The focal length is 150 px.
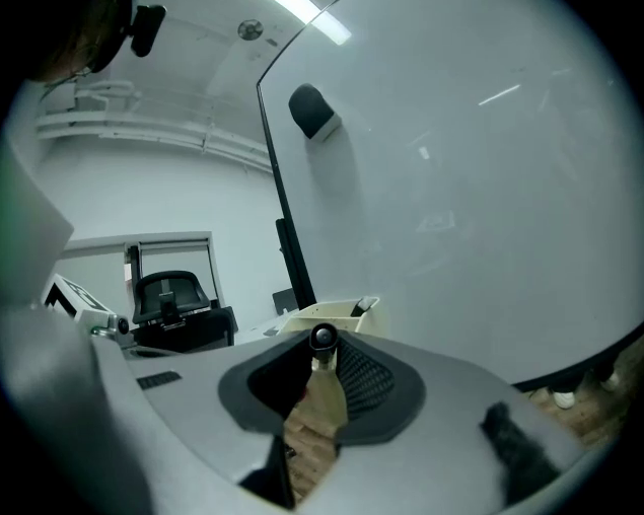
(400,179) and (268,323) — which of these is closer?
(400,179)

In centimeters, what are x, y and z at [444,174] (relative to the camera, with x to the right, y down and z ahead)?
(11.4, -7.7, 10.9)

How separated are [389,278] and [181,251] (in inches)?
74.45

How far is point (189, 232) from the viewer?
124.6 centimetres

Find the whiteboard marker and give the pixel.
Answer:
(323,340)

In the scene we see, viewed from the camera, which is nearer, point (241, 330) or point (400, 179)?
point (400, 179)

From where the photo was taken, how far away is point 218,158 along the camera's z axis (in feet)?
5.45

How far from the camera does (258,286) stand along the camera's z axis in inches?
64.77

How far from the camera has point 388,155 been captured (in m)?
0.14

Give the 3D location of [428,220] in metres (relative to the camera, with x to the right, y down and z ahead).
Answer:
(0.102, -0.035, 0.127)

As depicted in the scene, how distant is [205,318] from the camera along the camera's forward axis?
559 millimetres

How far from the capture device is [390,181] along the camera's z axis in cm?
14.6

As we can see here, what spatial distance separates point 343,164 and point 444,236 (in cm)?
14.8

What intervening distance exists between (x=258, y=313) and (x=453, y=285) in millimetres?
1733

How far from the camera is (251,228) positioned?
180.9 cm

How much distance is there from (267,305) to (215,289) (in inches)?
23.42

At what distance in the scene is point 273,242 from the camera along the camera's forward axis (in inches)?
78.80

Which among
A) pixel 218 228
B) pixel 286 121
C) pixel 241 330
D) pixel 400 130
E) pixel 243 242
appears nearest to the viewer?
pixel 400 130
